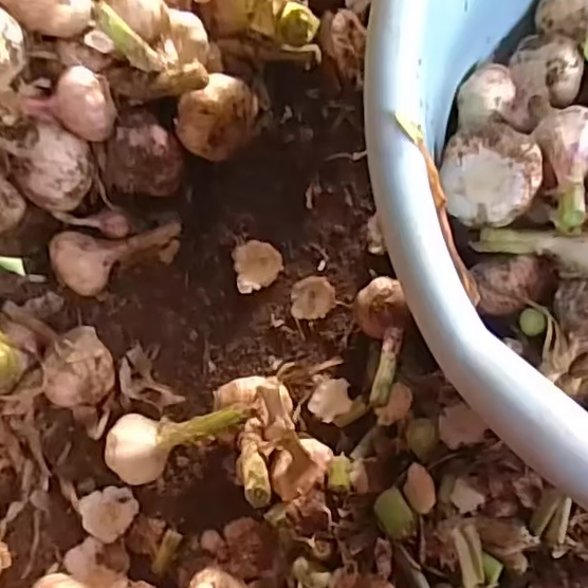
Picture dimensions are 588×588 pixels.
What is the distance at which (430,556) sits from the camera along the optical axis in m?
0.423

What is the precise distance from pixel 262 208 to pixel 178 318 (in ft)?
0.365

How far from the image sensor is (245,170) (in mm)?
541

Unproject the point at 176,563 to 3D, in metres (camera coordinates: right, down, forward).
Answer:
(-0.093, 0.212, 0.490)

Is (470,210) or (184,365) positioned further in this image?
(184,365)

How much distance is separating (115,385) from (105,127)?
18.3cm

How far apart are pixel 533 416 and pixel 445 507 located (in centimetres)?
18.8

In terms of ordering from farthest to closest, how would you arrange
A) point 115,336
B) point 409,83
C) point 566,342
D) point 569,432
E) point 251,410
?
point 115,336
point 251,410
point 566,342
point 409,83
point 569,432

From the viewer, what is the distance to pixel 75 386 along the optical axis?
469mm

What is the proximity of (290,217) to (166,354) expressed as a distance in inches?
5.81

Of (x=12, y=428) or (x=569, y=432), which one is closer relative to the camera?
(x=569, y=432)

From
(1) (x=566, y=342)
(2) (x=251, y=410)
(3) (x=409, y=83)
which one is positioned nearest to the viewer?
(3) (x=409, y=83)

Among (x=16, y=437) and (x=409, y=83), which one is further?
(x=16, y=437)

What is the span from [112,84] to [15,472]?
0.286 meters

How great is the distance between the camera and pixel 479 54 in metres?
0.473

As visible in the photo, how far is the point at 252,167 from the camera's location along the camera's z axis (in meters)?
0.541

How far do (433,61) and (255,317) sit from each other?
0.773 ft

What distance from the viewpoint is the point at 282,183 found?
1.768 ft

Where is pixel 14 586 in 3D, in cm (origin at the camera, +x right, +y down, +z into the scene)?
(-21.5, 22.5, 48.6)

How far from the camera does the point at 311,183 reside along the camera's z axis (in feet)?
1.753

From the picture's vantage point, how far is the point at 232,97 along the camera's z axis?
0.465 metres

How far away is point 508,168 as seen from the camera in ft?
1.288

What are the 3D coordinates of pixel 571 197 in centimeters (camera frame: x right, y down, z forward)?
(16.7, -5.7, 38.7)
